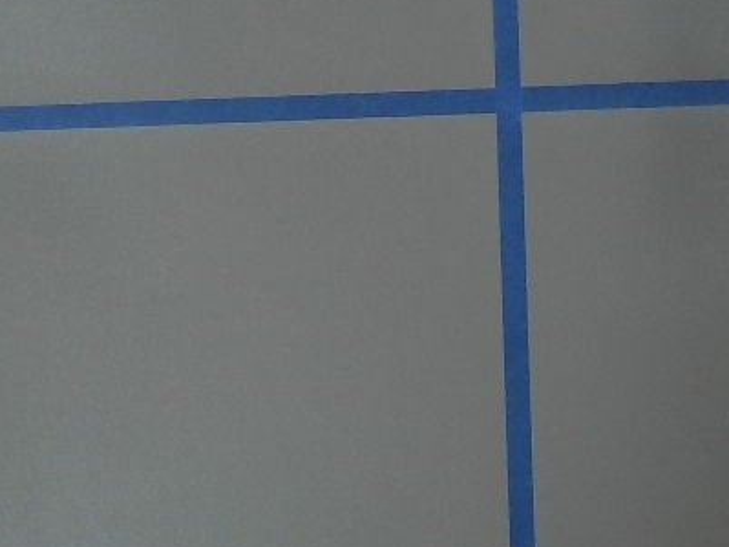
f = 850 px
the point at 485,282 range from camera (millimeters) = 324
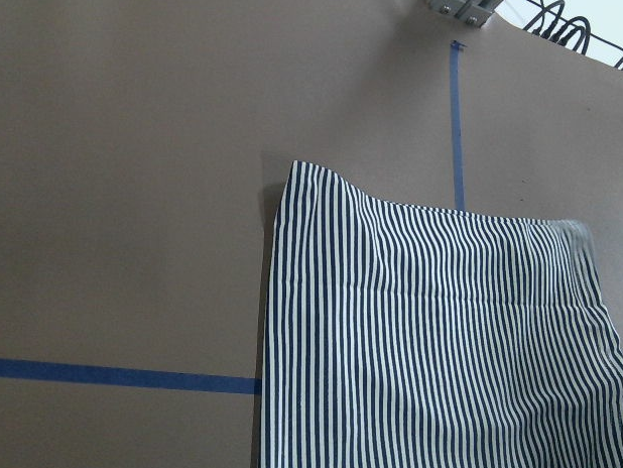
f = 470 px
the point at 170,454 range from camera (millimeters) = 277
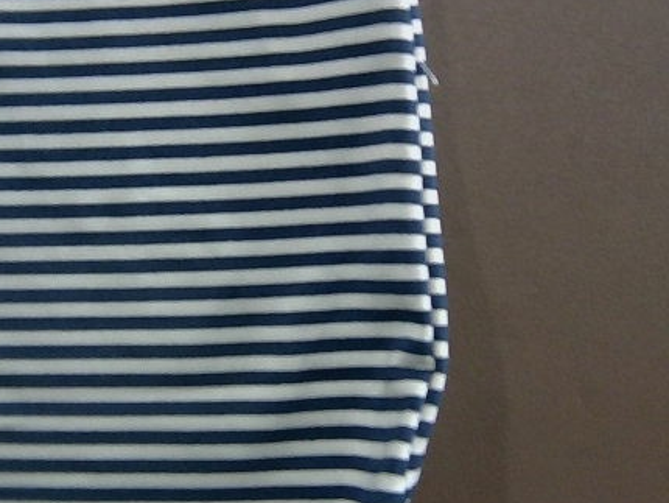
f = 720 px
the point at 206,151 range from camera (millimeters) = 165
